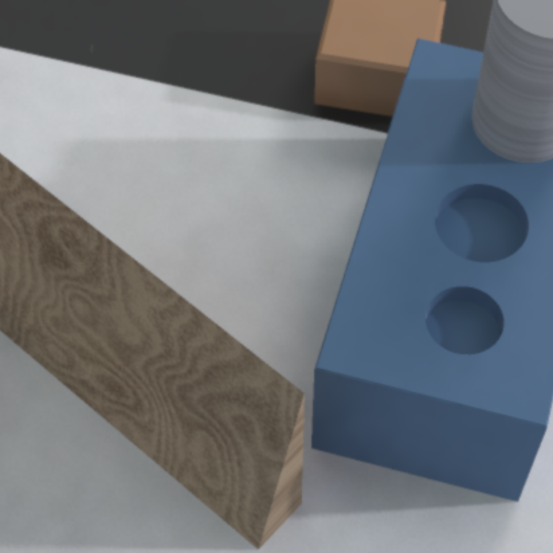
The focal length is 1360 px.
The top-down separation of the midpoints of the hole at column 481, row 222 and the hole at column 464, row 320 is 1.2 inches.
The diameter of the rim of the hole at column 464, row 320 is 0.8 inches.
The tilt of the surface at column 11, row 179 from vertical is 15°.
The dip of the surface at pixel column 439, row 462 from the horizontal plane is 90°.
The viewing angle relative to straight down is 32°.
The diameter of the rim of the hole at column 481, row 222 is 1.0 inches.
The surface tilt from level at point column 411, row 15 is 0°.
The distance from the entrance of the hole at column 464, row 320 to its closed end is 0.3 inches.
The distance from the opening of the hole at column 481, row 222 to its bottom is 0.3 inches.
